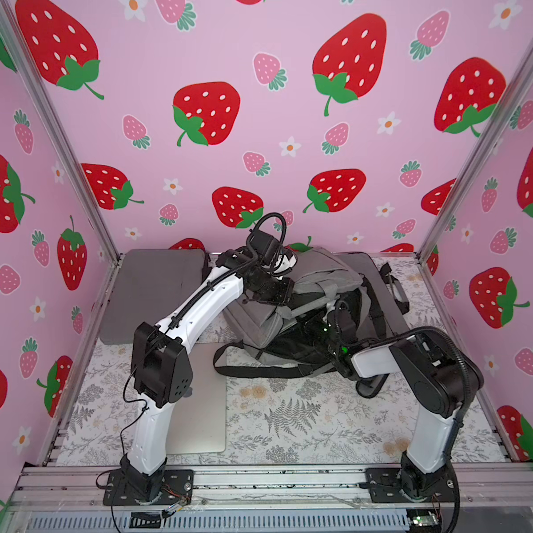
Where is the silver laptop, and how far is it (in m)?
(198, 426), 0.868 m
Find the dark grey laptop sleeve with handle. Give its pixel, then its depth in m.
(380, 313), 0.947 m
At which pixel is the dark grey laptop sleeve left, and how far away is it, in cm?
(149, 282), 120.1 cm
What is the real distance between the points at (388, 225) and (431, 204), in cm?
15.1
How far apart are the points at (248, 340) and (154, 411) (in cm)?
35.5
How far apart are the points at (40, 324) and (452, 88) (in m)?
1.22
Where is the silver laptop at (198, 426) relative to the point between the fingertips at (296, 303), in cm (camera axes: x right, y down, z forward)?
-25.9, 33.0, 1.5
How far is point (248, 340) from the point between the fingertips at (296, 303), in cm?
16.2
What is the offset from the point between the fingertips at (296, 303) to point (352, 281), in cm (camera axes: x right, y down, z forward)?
15.2, -5.6, 0.9
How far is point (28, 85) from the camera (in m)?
0.79
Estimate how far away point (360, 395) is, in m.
0.89
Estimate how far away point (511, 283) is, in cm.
85.5
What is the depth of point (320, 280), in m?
0.84
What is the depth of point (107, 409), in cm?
87.9
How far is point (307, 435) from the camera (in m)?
0.83
